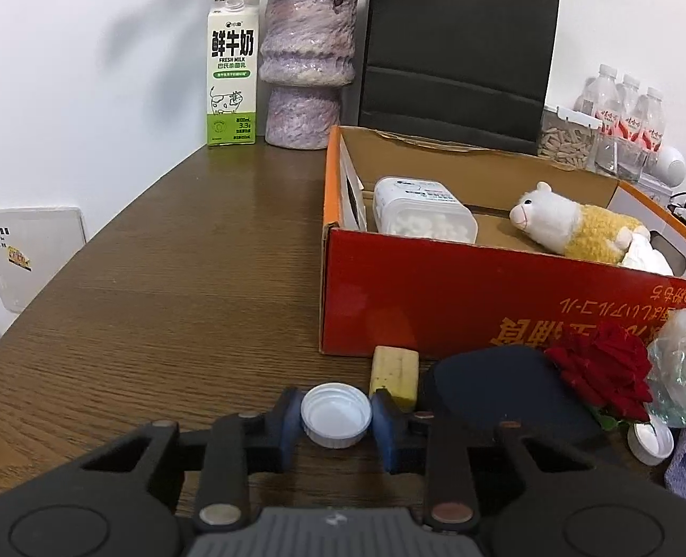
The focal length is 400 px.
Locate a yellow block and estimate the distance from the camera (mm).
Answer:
(395,374), 175 mm

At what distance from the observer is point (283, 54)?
0.454 meters

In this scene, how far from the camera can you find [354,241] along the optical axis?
16.0 centimetres

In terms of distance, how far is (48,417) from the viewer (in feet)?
0.471

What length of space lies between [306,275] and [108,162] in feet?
2.078

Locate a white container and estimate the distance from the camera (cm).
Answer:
[423, 209], 26.8 cm

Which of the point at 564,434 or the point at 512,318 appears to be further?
the point at 512,318

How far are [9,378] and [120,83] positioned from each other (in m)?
0.629

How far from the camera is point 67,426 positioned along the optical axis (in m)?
0.143

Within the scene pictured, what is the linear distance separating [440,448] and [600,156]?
2.020 ft

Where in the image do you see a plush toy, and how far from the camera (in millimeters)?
(580,228), 281 millimeters

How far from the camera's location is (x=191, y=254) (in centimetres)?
27.6

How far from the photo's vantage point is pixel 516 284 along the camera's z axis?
169 millimetres

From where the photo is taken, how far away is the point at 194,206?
34.9 centimetres

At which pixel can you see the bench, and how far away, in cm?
(172, 307), 22.3 cm

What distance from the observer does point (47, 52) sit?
0.523 m

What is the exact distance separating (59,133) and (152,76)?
25.6cm

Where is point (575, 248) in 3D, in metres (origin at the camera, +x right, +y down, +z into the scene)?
(0.192, -0.027, 0.287)

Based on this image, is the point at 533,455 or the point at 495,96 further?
the point at 495,96

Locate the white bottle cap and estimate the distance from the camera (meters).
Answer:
(336, 413), 0.137 meters

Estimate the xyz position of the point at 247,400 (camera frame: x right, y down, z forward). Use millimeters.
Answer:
(-44, 56, 172)

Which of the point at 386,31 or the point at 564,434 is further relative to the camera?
the point at 386,31
